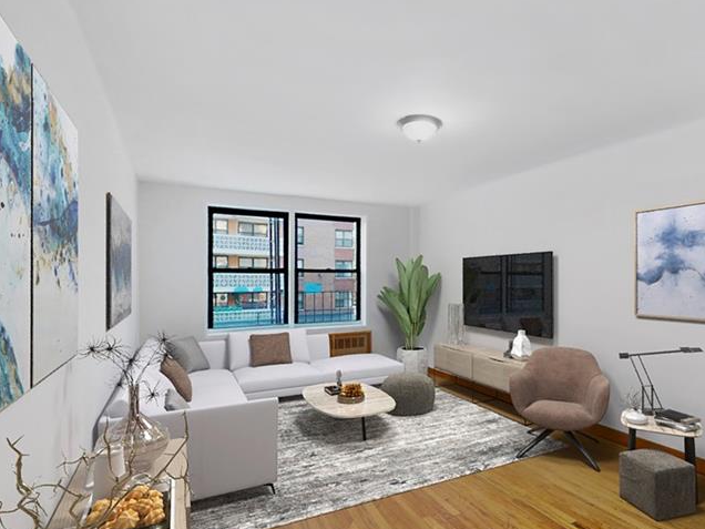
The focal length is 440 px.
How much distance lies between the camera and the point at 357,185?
208 inches

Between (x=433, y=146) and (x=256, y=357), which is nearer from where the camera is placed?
(x=433, y=146)

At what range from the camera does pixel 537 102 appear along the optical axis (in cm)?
268

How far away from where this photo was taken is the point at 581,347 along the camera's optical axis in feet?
12.0

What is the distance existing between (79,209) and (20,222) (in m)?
0.82

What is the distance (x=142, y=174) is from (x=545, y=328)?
15.0 feet

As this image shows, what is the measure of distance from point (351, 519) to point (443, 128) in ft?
8.83

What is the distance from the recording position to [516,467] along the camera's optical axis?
300 centimetres

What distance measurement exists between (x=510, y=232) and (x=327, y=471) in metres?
3.04

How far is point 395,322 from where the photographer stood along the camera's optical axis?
21.6ft

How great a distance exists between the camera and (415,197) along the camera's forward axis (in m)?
6.03

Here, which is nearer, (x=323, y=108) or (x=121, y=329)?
(x=323, y=108)

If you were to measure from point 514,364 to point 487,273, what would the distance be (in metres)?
1.23

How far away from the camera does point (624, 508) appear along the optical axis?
7.70 ft

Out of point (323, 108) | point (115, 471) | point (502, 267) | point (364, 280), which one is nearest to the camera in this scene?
point (115, 471)

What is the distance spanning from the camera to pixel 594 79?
2310 millimetres

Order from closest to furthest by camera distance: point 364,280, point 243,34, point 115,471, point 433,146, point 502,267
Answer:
point 115,471 < point 243,34 < point 433,146 < point 502,267 < point 364,280

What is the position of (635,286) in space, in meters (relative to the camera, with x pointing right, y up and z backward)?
(2.27, -0.17, -3.16)

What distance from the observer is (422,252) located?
6471 mm

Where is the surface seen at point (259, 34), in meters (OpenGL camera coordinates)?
(-0.40, 1.06, -2.15)

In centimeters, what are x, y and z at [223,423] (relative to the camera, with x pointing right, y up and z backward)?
(-73, -94, -272)

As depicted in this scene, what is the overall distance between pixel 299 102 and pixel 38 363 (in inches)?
81.1

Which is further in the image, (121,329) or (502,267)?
(502,267)
